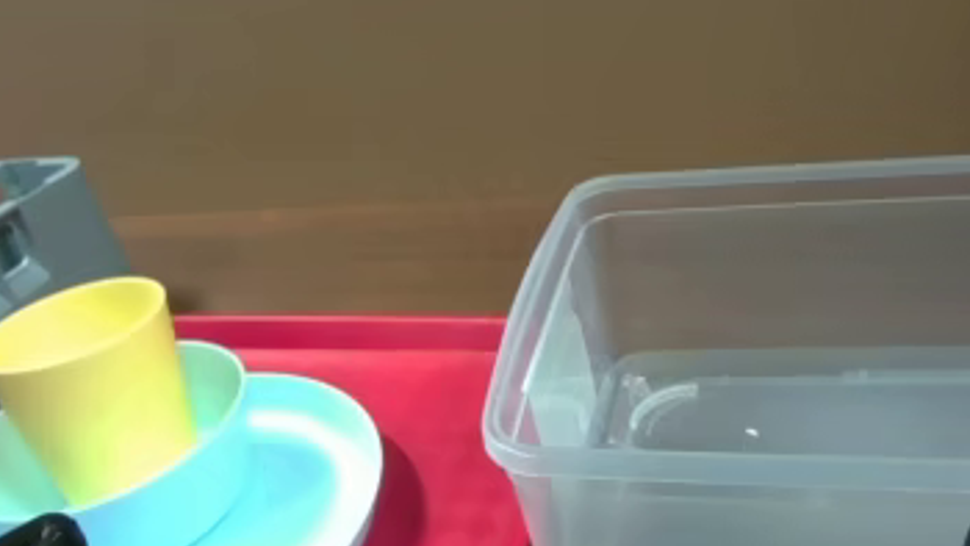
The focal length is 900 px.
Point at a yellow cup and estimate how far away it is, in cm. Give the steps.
Pixel: (76, 358)
Endpoints: (17, 428), (176, 348)
Size in pixels = √((176 − 17)² + (428 − 348)²) = 178 px
True size ≈ 6.6 cm
Distance = focal length × true size ÷ size in pixels = 900 × 6.6 ÷ 178 = 33.4 cm
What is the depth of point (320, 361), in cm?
47.6
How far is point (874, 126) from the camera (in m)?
0.567
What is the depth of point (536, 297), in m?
0.303
